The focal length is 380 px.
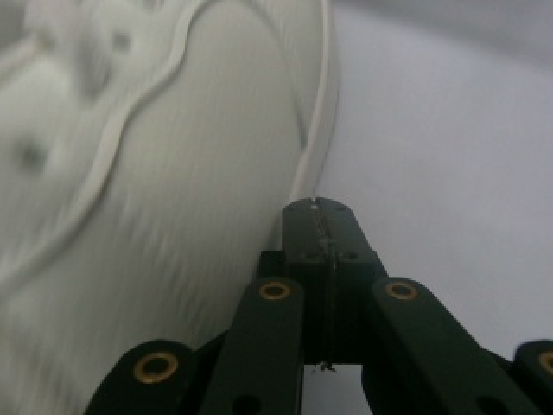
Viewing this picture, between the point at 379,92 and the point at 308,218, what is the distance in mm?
86

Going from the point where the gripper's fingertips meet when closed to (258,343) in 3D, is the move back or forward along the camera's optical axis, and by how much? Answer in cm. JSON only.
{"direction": "back", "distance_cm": 5.4}

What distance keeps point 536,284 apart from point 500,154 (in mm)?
49

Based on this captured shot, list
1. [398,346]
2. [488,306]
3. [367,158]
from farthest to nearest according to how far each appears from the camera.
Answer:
[367,158] → [488,306] → [398,346]

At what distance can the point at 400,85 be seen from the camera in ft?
0.512

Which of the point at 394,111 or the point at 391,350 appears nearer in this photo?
the point at 391,350

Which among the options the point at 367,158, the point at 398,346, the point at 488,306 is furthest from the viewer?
the point at 367,158

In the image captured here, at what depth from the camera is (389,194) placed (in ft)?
0.475

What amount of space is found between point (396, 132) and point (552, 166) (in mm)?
58

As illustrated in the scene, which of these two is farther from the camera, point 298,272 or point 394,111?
point 394,111

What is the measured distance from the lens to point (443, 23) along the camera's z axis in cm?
16.0

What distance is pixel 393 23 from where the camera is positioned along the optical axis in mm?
164

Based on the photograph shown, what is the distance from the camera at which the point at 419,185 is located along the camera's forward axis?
144mm

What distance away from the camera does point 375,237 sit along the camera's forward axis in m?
0.141

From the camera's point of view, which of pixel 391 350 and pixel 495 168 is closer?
pixel 391 350

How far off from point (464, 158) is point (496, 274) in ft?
0.147

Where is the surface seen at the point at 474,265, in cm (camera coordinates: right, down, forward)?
(7.1, 2.1, 13.3)

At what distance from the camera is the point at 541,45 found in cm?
15.1

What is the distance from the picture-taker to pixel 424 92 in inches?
6.05

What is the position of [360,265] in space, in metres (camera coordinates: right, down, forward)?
(0.017, 0.012, 0.077)

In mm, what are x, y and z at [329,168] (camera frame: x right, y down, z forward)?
(21, -16, 150)

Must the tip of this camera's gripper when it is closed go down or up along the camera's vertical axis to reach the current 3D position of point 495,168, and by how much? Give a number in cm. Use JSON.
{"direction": "up", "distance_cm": 2.1}

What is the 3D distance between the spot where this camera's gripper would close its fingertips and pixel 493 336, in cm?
7.5

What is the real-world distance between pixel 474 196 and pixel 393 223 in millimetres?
32

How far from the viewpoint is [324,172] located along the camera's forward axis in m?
0.150

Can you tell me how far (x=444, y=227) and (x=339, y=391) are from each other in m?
0.070

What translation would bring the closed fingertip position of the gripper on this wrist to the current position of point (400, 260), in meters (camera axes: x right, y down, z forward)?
(0.035, 0.013, 0.025)
